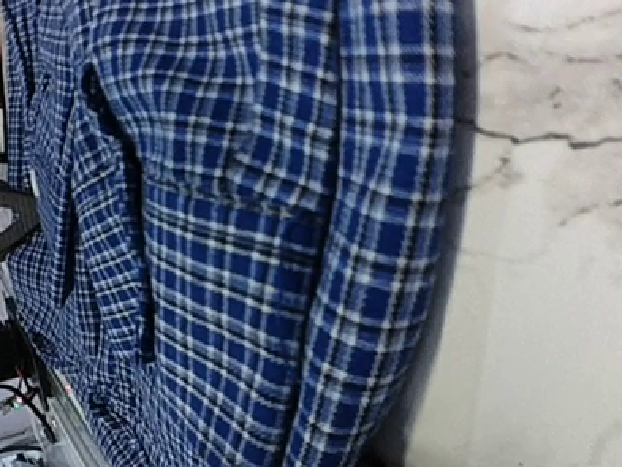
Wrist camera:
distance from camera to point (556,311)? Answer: That's 2.5 inches.
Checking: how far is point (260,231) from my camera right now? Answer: Point (260,231) sits about 3.2 inches away.
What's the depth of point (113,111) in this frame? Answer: It's 4.8 inches away.
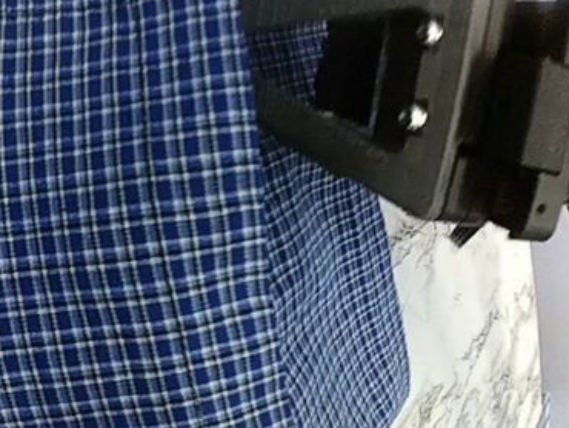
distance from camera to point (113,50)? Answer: That's 4.7 inches.
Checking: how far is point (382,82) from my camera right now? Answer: Point (382,82) sits about 5.0 inches away.
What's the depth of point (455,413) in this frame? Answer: It's 14.4 inches away.
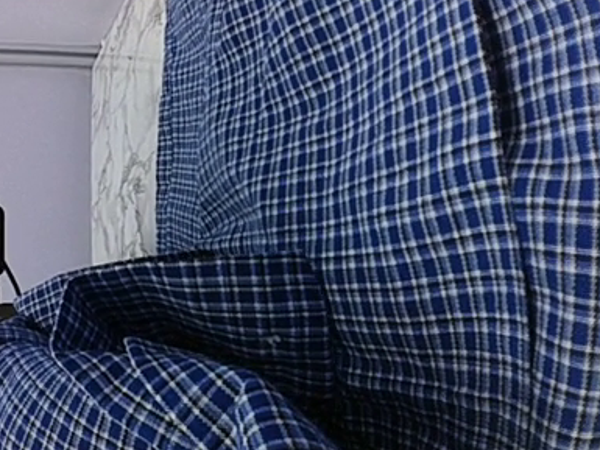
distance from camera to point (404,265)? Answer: That's 5.2 inches.
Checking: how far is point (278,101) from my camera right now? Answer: Point (278,101) sits about 7.1 inches away.
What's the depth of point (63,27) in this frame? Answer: It's 25.4 inches away.
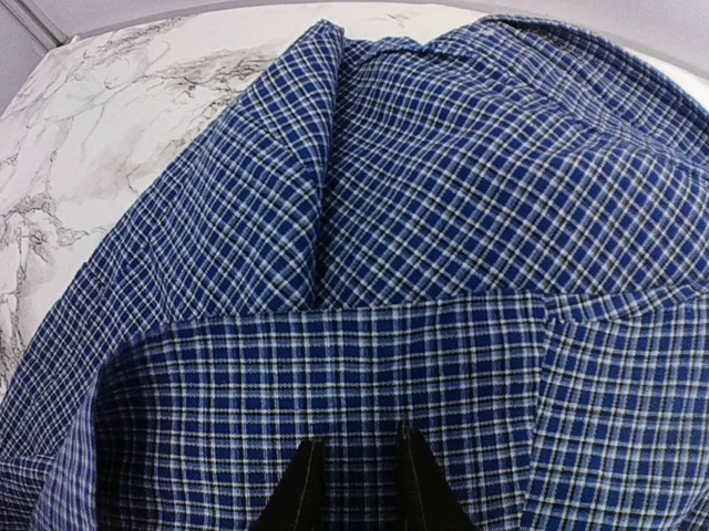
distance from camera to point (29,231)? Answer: That's 8.0 inches.
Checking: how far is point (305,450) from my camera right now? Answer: Point (305,450) sits about 3.5 inches away.
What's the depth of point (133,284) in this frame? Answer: It's 5.7 inches away.
